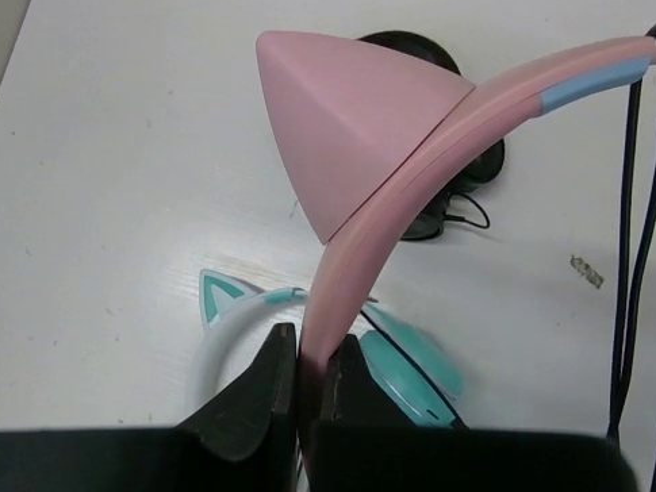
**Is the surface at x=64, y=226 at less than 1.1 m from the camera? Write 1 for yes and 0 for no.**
1

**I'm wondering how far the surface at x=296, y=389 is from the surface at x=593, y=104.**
approx. 0.419 m

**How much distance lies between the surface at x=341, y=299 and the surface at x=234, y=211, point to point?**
approx. 0.350 m

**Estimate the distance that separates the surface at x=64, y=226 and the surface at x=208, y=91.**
approx. 0.175 m

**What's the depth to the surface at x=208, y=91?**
approx. 0.478 m

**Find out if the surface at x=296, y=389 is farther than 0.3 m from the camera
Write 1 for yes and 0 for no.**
0

